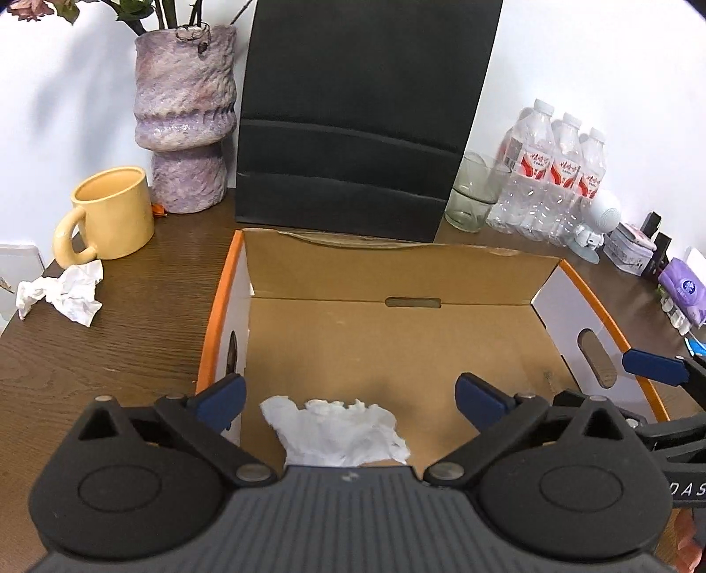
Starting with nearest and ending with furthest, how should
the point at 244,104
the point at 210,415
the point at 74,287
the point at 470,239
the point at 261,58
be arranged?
1. the point at 210,415
2. the point at 74,287
3. the point at 261,58
4. the point at 244,104
5. the point at 470,239

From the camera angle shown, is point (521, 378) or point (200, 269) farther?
point (200, 269)

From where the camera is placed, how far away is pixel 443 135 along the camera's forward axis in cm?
32.2

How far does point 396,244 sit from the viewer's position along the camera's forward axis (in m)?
0.268

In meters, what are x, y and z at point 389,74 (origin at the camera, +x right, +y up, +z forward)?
(0.040, 0.228, 0.283)

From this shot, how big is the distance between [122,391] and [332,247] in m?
0.202

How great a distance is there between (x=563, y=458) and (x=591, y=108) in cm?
59.0

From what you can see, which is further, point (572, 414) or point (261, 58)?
point (261, 58)

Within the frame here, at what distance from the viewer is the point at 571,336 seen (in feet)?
0.924

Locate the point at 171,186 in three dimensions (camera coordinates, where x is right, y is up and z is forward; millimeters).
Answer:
(-221, 135, 349)

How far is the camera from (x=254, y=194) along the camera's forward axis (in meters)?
0.361

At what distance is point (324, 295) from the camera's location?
11.59 inches

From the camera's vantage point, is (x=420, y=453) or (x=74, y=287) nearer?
(x=420, y=453)

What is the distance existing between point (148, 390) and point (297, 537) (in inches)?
8.48

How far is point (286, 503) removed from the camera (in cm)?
5.0

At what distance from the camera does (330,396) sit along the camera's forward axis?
22.9 cm

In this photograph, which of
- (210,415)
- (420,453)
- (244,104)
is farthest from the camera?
(244,104)

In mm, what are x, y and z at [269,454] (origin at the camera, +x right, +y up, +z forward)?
(-52, -102, 189)

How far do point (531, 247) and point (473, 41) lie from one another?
337mm

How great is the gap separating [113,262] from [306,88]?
0.917 ft

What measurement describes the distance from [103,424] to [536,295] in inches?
15.40

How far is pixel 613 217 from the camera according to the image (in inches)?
17.18

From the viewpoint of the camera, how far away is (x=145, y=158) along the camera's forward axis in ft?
1.362
